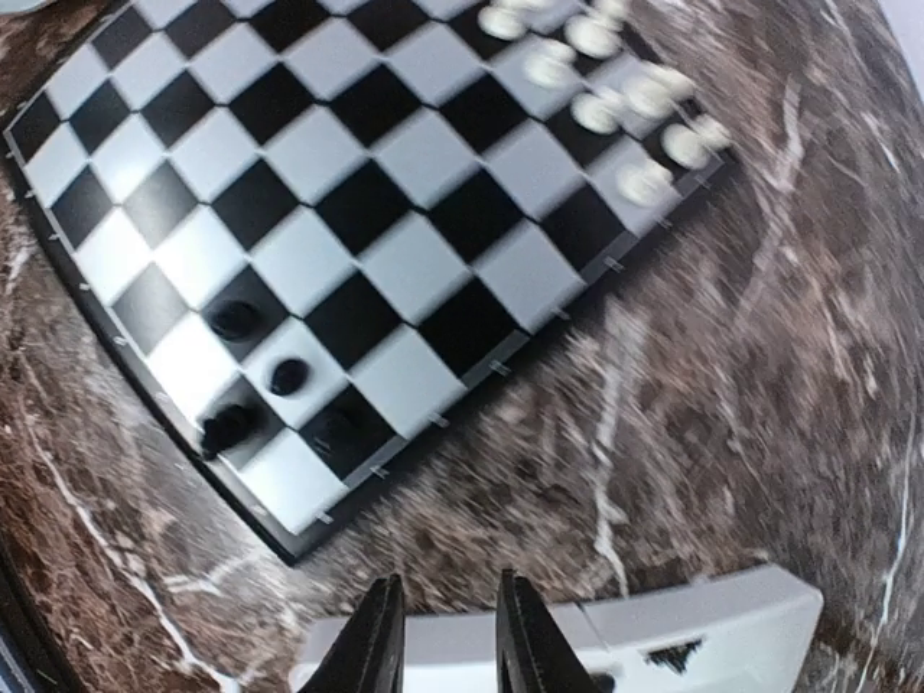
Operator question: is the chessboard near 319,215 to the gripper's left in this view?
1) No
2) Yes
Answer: 2
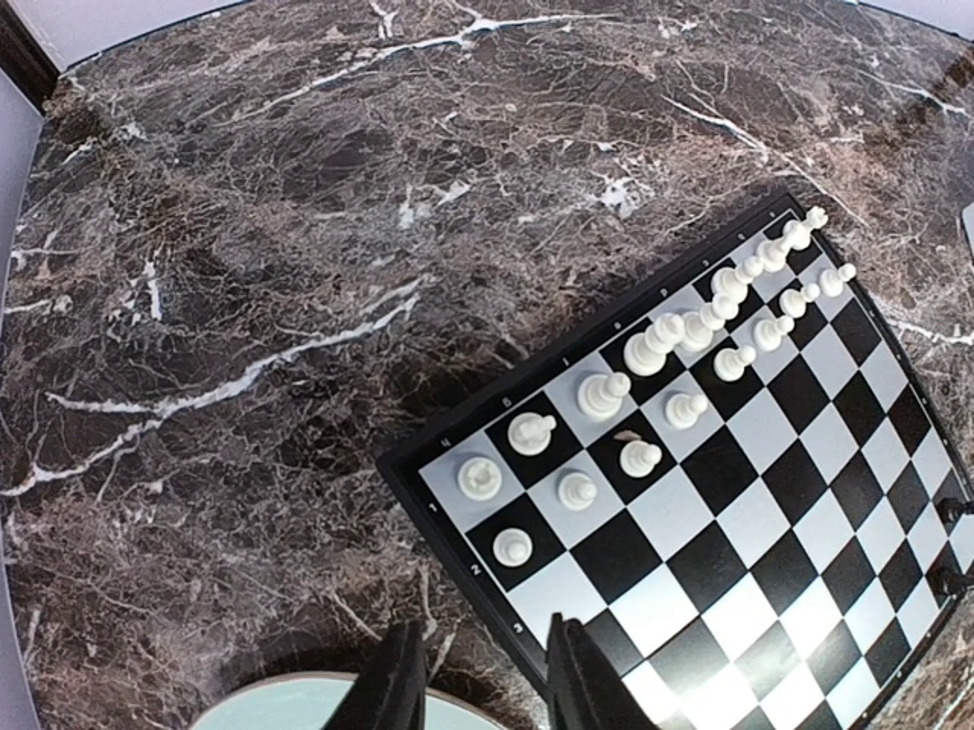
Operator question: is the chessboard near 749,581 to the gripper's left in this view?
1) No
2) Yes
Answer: 1
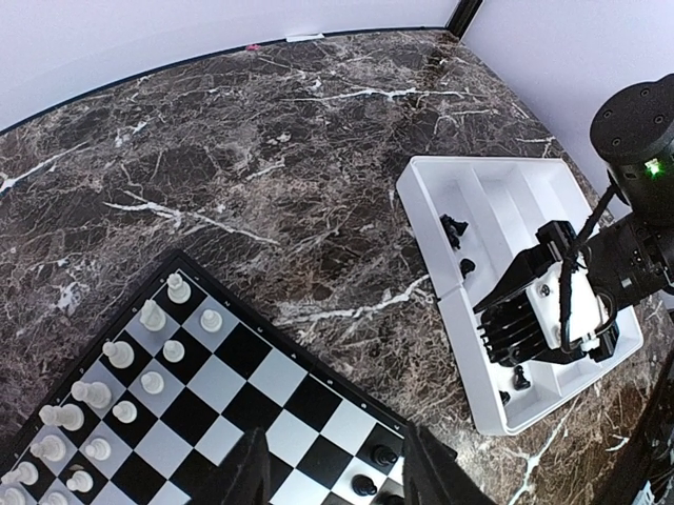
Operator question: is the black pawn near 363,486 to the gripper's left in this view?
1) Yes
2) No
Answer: 2
